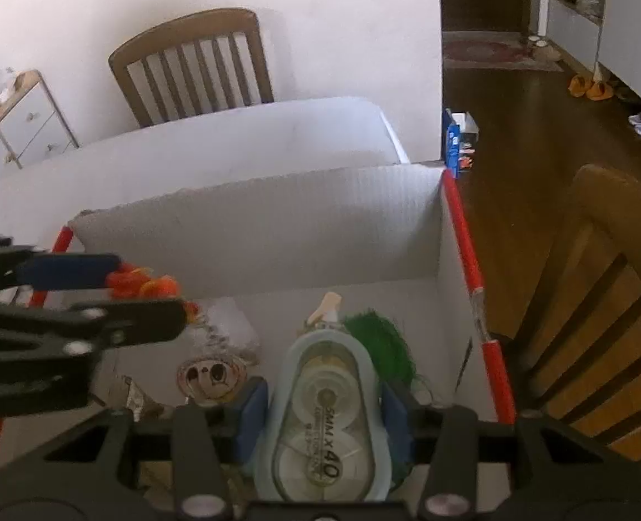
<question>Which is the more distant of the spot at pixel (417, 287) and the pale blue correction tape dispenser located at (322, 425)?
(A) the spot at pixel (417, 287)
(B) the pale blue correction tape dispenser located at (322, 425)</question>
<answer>(A)</answer>
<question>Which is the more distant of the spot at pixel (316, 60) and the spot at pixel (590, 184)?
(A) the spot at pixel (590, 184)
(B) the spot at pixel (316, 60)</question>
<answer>(B)</answer>
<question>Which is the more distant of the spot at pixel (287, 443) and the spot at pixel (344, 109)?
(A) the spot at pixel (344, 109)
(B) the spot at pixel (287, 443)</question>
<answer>(A)</answer>
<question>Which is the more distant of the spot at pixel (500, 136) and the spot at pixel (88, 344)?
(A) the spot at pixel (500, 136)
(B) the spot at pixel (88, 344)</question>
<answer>(A)</answer>
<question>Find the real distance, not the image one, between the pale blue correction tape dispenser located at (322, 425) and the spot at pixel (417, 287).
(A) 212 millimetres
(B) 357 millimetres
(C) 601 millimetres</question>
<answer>(A)</answer>
